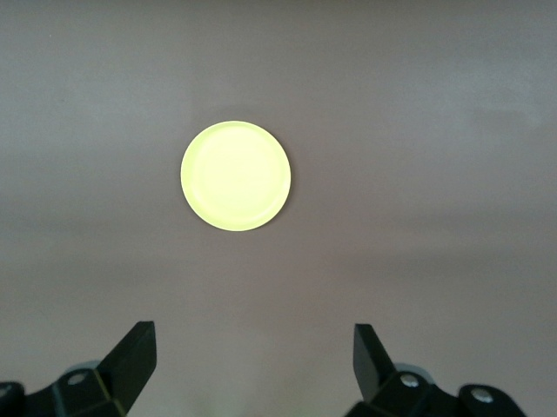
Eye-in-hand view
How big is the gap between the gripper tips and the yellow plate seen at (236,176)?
43.6 cm

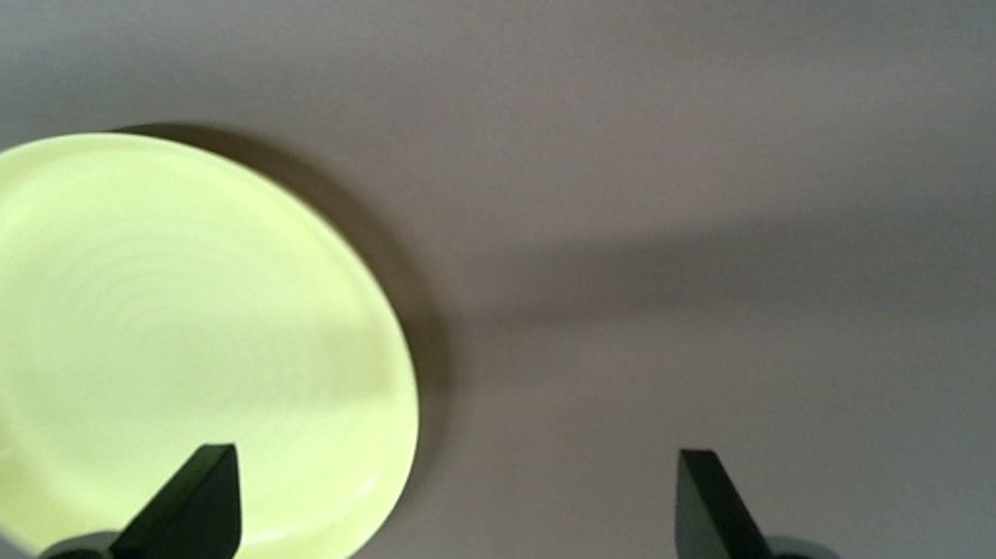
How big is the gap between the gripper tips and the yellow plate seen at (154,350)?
15.6 cm

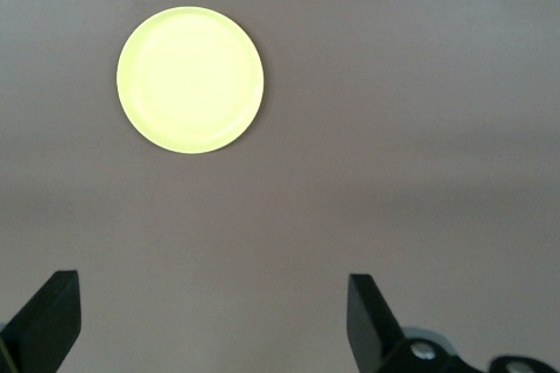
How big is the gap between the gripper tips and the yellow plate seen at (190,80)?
44.2 cm

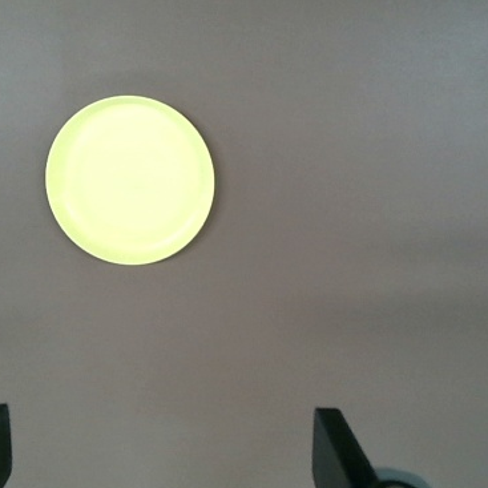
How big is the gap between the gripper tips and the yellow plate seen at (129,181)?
43.5 cm

